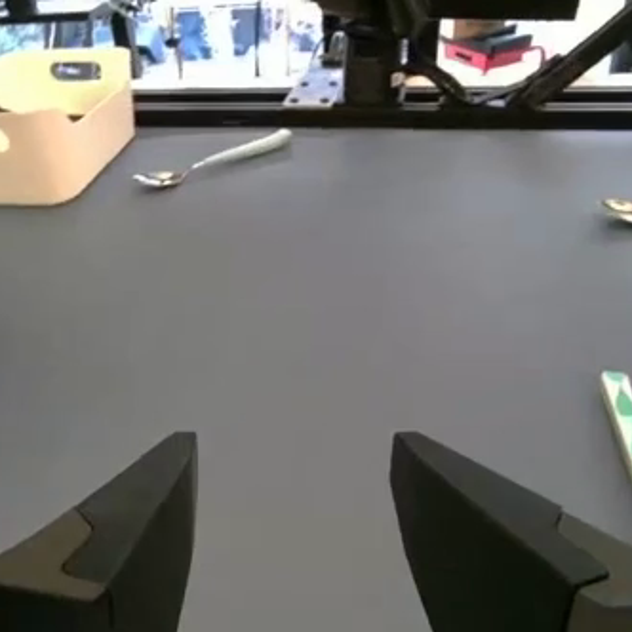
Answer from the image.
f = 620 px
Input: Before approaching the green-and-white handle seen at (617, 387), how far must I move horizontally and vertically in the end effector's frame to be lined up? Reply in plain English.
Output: Go 16.8 cm right and 5.9 cm down.
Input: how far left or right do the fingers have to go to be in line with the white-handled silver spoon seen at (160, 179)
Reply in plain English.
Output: Close to 7.5 cm left.
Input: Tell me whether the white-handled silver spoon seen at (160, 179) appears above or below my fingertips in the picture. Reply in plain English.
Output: The white-handled silver spoon seen at (160, 179) appears above the fingertips in the picture.
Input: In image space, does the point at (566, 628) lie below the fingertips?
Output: Yes.
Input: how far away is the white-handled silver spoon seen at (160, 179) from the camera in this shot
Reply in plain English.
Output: About 52.1 cm from the camera.
